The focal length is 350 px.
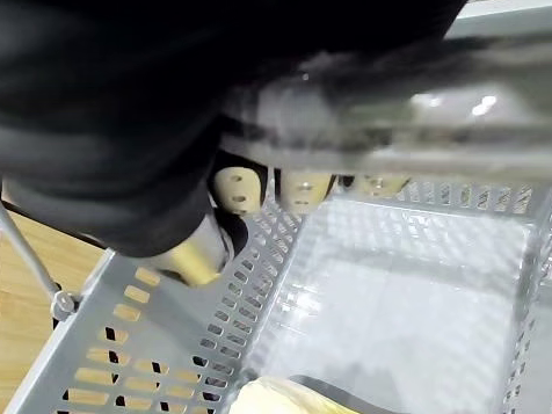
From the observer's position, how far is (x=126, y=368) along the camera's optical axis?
22.7 centimetres

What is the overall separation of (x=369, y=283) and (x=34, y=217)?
31.2 cm

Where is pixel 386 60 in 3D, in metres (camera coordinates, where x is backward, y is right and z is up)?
(-0.065, 0.019, 0.025)

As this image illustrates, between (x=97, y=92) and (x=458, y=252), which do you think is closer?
(x=97, y=92)

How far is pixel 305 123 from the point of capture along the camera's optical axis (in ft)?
0.223

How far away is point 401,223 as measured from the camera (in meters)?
0.353

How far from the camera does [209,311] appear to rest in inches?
11.37

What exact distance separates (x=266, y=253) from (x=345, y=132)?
28.7 centimetres

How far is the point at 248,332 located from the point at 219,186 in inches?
10.84

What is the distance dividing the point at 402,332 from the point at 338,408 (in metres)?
0.089

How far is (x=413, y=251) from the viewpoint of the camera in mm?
339

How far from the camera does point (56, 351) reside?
0.610 feet

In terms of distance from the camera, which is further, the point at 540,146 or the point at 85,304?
the point at 85,304

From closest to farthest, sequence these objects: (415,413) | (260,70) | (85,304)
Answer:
(260,70) → (85,304) → (415,413)

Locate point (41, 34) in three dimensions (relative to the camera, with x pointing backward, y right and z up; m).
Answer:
(-0.043, -0.030, 0.022)

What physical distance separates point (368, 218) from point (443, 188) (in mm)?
78

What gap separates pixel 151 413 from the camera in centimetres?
24.7

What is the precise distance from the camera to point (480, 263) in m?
0.313

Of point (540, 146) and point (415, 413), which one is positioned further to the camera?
point (415, 413)

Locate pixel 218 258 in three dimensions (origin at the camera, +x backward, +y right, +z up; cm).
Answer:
(-10.5, -1.7, -1.5)

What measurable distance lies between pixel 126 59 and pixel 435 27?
0.055 m

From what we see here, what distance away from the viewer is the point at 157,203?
2.77 inches

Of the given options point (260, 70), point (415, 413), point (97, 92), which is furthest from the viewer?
point (415, 413)
